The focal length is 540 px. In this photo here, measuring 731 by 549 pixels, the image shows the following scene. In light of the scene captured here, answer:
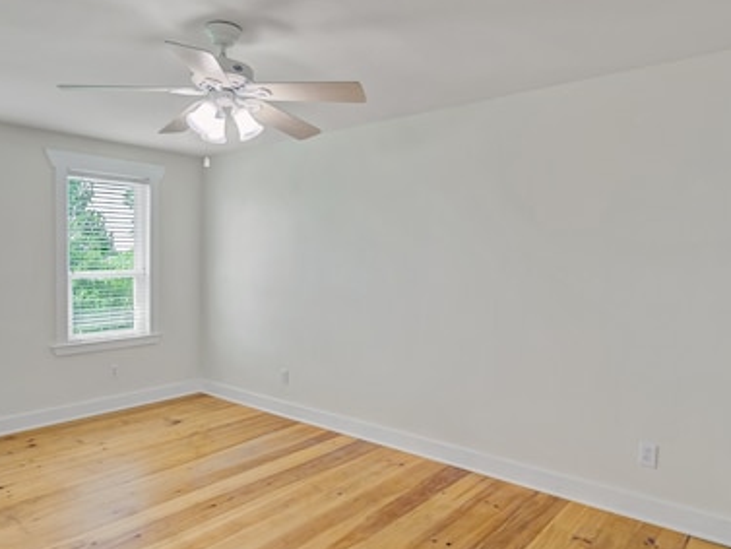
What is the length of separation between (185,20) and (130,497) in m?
2.59

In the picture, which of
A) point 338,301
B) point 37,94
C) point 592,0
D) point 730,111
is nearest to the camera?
point 592,0

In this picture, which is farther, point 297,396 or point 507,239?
point 297,396

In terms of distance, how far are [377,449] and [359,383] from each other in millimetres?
514

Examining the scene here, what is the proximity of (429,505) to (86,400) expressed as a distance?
316 centimetres

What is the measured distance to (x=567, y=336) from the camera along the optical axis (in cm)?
322

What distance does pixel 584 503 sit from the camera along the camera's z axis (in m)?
3.16

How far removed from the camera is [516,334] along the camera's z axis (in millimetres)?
3415

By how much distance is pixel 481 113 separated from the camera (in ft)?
11.5

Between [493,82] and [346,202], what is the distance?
1558 millimetres

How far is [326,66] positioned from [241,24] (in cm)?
63

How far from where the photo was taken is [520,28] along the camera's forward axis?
240 cm

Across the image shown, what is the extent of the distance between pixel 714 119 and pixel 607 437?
1782mm

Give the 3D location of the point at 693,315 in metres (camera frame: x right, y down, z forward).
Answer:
(1.69, 0.20, 2.82)

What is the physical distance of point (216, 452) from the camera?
3.82m

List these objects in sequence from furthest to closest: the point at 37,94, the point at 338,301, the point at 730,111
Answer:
the point at 338,301 > the point at 37,94 > the point at 730,111

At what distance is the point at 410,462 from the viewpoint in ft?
12.3

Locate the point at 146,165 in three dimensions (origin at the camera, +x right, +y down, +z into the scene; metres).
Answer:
(-2.06, -1.03, 4.92)

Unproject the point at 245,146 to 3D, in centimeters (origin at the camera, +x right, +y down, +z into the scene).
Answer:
(-113, -121, 496)

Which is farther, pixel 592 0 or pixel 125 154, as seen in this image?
pixel 125 154

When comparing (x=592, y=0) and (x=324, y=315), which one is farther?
(x=324, y=315)

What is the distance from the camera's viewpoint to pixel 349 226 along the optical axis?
425 cm

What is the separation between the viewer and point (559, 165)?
321 cm
